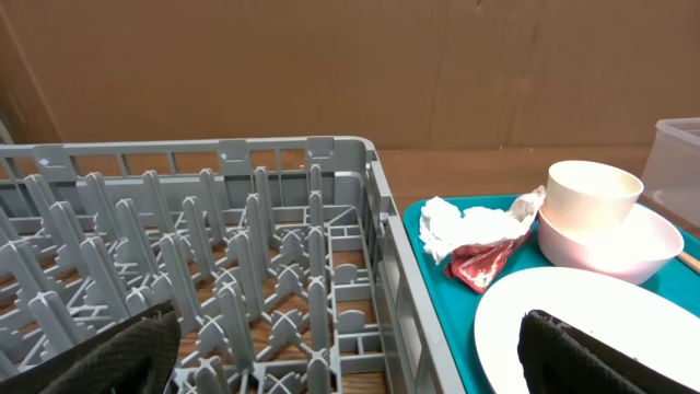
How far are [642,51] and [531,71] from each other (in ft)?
0.587

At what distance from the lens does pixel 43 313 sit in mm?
197

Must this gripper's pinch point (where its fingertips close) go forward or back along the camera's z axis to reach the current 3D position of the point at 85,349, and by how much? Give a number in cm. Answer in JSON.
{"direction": "back", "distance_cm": 2.9}

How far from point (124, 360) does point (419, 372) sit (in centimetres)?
13.6

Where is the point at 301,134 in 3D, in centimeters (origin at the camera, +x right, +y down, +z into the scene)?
(-8.4, -10.9, 60.4)

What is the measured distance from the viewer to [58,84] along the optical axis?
0.546m

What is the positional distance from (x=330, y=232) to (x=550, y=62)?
0.460 metres

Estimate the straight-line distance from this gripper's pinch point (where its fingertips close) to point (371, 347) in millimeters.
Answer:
188

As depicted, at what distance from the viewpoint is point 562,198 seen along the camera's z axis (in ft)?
1.070

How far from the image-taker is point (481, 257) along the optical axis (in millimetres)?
335

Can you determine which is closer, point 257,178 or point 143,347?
point 143,347

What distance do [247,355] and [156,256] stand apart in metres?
0.177

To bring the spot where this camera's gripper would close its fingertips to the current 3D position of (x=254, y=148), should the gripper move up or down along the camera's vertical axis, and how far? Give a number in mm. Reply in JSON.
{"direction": "up", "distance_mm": 88}

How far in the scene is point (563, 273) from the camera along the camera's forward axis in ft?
1.027

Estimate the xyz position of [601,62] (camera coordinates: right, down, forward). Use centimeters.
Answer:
(40.3, -21.8, 56.7)

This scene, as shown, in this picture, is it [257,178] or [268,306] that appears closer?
[268,306]

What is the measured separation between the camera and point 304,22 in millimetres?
513

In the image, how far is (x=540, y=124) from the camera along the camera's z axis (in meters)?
0.617

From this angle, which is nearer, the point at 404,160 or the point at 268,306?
the point at 268,306

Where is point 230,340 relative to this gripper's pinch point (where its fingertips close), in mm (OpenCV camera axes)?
(-75, 56, 126)

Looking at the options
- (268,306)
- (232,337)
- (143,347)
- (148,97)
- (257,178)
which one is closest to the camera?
(143,347)

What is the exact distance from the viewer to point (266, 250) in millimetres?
343

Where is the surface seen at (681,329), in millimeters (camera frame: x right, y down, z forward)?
(254, 101, 270)

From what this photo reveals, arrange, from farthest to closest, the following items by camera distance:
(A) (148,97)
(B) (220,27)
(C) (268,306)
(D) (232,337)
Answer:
(A) (148,97)
(B) (220,27)
(C) (268,306)
(D) (232,337)

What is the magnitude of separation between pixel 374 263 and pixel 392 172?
263mm

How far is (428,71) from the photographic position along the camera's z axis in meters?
0.558

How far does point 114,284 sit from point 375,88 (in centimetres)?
44.5
